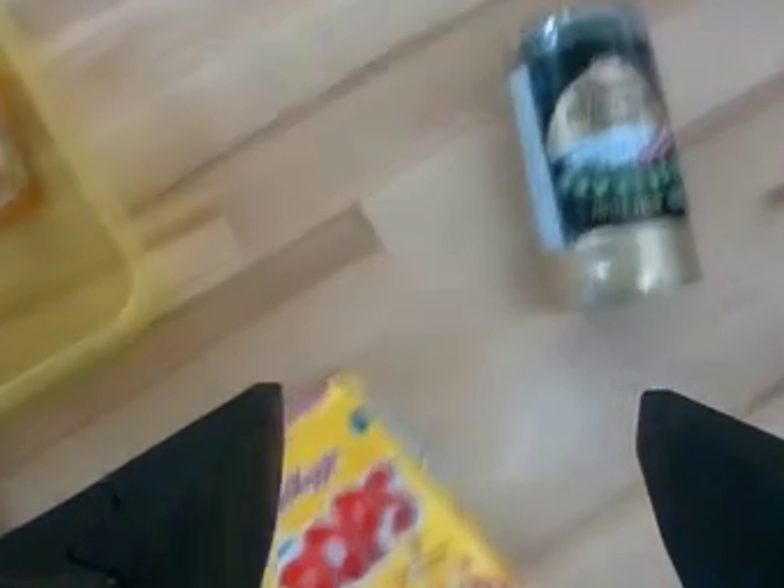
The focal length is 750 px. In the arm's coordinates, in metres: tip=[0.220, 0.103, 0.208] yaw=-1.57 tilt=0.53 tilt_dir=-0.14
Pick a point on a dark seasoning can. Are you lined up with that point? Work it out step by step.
Dark seasoning can: pixel (607, 188)
Where the gripper would land: (389, 418)
Gap right in the image ≈ 0.077 m
Gap up in the image ≈ 0.081 m
Image right, in the arm's axes = (cos(yaw), sin(yaw)) = (cos(-1.57), sin(-1.57)) = (0.001, -1.000)
Image up, in the arm's axes = (-sin(yaw), cos(yaw)) = (1.000, 0.001)
Move = gap right · image right + gap up · image up = 0.077 · (0.001, -1.000) + 0.081 · (1.000, 0.001) = (0.081, -0.077) m
Goal = tip + move = (0.220, 0.103) + (0.081, -0.077) = (0.301, 0.026) m
Length of the move = √(0.081² + (-0.077)²) = 0.112 m
Lined up (within 0.02 m)? 0.112 ≥ 0.02, so no
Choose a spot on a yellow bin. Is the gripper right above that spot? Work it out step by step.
Yellow bin: pixel (10, 306)
Where the gripper would land: (389, 418)
Gap right in the image ≈ -0.157 m
Gap up in the image ≈ 0.046 m
Image right, in the arm's axes = (cos(yaw), sin(yaw)) = (cos(-1.57), sin(-1.57)) = (0.001, -1.000)
Image up, in the arm's axes = (-sin(yaw), cos(yaw)) = (1.000, 0.001)
Move = gap right · image right + gap up · image up = -0.157 · (0.001, -1.000) + 0.046 · (1.000, 0.001) = (0.046, 0.157) m
Goal = tip + move = (0.220, 0.103) + (0.046, 0.157) = (0.266, 0.260) m
Length of the move = √(0.046² + 0.157²) = 0.164 m
Lined up (within 0.02 m)? 0.164 ≥ 0.02, so no
